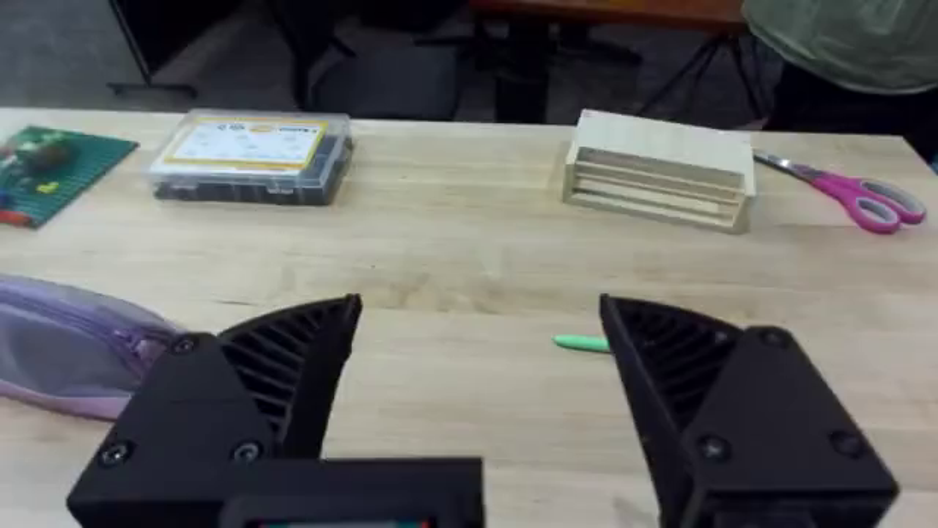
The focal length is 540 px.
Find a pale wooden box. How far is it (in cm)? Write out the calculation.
Location: (660, 167)
Endpoints: (566, 157), (756, 185)
Apparent span = √((756 - 566)² + (185 - 157)²) = 192 px
Real span ≈ 18.5 cm
Distance = focal length · real span / apparent span = 540 · 18.5 / 192 = 52.0 cm
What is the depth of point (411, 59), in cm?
174.9
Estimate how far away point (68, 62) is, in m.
2.962
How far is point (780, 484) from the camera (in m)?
0.100
